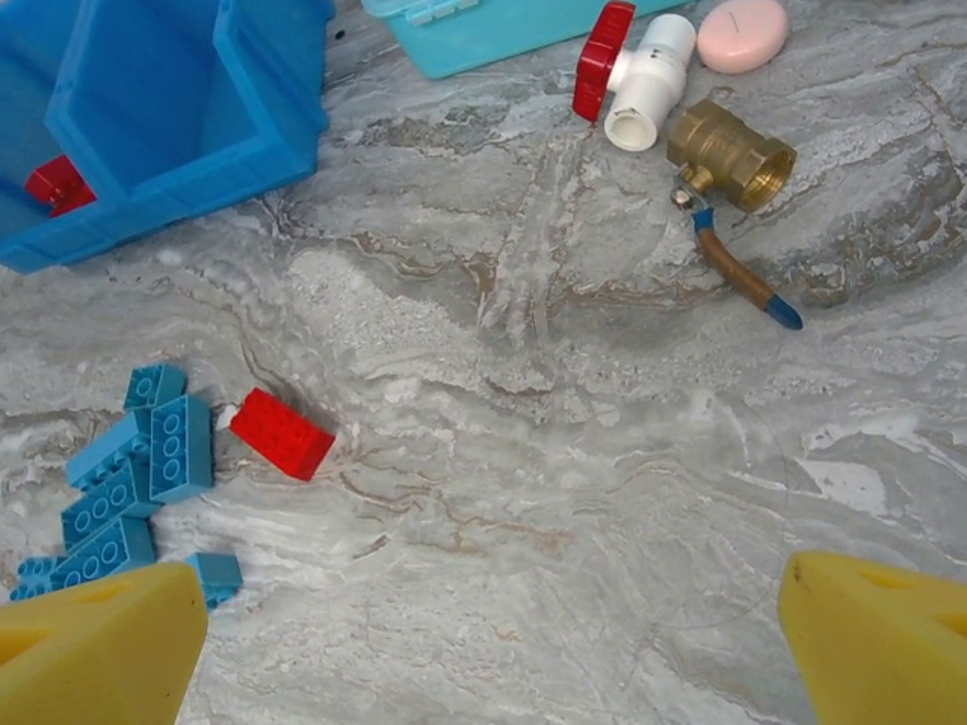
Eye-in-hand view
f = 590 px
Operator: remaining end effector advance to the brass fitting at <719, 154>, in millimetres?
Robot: 246 millimetres.
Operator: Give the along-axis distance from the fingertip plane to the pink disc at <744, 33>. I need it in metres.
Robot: 0.314 metres.
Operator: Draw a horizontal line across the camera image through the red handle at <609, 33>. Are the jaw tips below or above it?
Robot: Below.
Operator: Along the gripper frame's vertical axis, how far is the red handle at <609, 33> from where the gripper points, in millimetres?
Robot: 99 millimetres up.
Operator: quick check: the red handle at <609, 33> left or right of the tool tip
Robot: Right.
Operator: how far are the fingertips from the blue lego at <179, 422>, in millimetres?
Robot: 357 millimetres.
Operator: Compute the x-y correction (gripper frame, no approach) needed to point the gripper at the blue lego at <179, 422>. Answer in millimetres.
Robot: 202 millimetres left, 128 millimetres down.
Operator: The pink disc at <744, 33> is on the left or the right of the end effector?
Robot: Right.
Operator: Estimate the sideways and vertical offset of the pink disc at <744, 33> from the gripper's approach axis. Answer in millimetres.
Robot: 149 millimetres right, 100 millimetres up.
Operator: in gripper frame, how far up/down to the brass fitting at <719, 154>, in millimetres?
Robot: 41 millimetres up.
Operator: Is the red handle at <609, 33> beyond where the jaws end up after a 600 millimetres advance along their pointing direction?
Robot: Nope.
